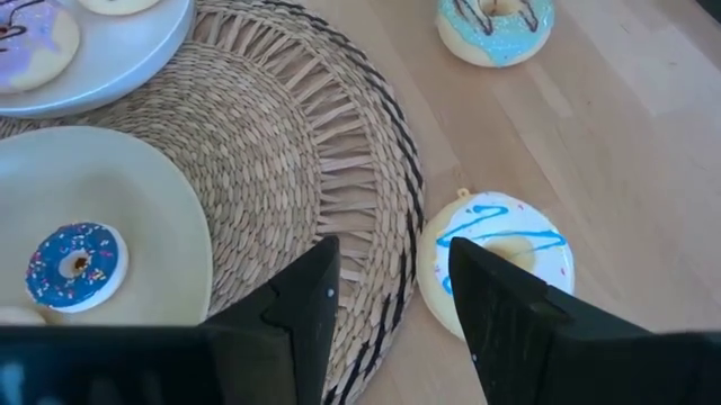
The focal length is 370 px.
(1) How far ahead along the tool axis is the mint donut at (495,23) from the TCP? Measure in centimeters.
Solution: 18.3 centimeters or so.
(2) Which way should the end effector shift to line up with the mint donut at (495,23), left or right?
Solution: Confirmed: right.
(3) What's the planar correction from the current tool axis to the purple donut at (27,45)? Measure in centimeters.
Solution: The gripper should go 23.4 centimeters left and 6.9 centimeters up.
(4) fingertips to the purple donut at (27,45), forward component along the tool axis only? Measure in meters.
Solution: About 0.167 meters.
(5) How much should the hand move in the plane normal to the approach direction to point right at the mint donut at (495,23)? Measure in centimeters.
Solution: To center the mint donut at (495,23) on the tool axis, the gripper moves 8.2 centimeters right and 8.4 centimeters up.
